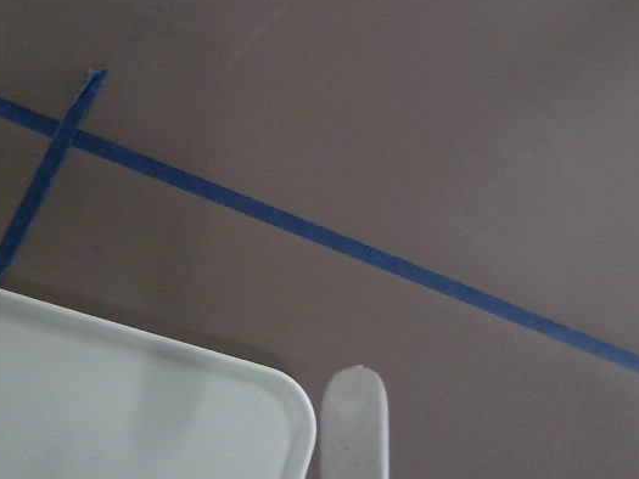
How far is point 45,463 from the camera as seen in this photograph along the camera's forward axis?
0.276 m

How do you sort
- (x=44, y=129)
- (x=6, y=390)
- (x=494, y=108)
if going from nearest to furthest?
(x=6, y=390)
(x=44, y=129)
(x=494, y=108)

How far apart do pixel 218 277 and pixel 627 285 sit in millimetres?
252

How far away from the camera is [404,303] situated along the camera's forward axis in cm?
32.6

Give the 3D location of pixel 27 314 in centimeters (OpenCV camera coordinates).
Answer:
(-14.7, 3.8, 28.4)

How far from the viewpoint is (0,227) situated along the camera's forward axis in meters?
0.288

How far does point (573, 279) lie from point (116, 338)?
0.268m

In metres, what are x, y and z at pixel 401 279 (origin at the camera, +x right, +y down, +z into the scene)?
(0.047, 0.023, 0.327)

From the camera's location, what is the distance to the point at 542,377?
336 mm

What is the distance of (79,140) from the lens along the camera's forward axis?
0.991 ft

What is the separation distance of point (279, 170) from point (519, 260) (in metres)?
0.154

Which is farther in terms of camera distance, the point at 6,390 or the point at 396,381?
the point at 396,381

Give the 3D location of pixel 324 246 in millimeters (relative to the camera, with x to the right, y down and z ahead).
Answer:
(3, 4, 321)

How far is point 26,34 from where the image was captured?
11.98 inches

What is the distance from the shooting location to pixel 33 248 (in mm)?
290

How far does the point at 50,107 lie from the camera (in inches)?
11.87

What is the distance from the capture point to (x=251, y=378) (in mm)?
299

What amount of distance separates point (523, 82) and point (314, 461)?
0.262 m

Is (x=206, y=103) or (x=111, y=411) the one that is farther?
(x=206, y=103)

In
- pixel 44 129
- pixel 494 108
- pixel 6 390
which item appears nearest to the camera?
pixel 6 390

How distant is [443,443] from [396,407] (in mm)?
34

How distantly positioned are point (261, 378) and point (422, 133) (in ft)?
0.564
